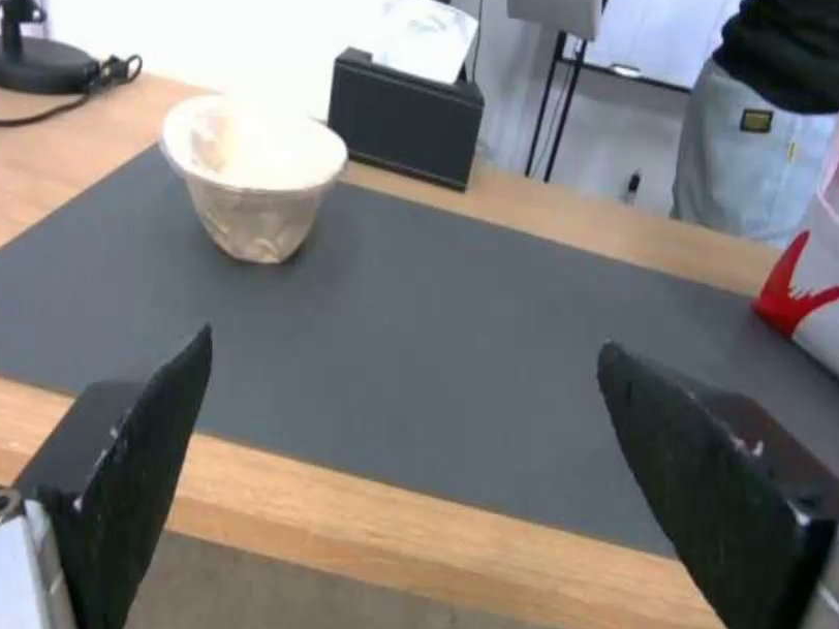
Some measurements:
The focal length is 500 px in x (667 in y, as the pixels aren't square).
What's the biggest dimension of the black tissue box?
That's around 19.0 cm.
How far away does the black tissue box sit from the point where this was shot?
64.8 cm from the camera.
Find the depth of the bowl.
Close to 34.6 cm.
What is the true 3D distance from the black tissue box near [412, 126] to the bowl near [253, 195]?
The distance is about 36.2 cm.
